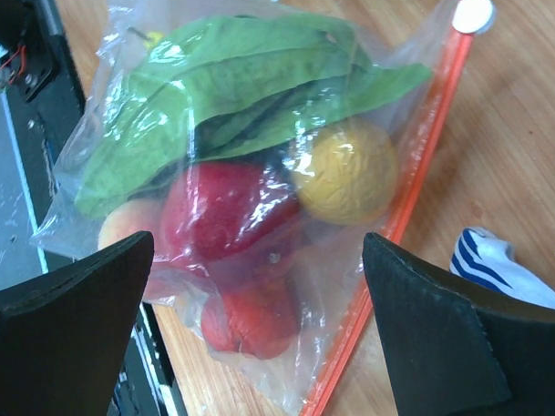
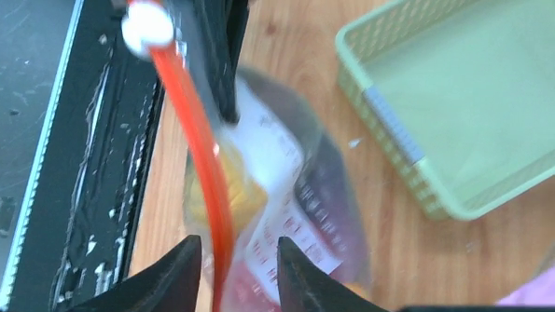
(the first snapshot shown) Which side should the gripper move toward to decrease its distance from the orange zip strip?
Right
